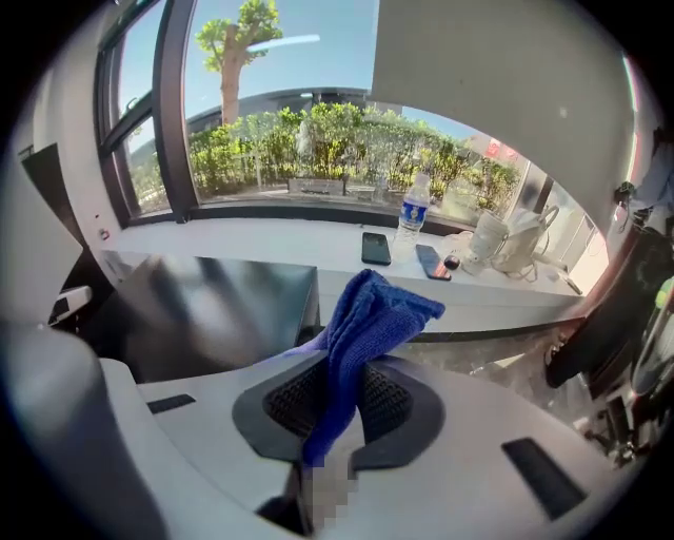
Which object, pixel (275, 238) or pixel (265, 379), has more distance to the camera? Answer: Pixel (275, 238).
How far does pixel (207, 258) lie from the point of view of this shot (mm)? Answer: 241 mm.
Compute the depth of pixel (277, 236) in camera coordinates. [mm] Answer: 507 mm.
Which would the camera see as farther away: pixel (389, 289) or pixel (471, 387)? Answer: Pixel (389, 289).
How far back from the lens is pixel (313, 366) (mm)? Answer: 79 mm.
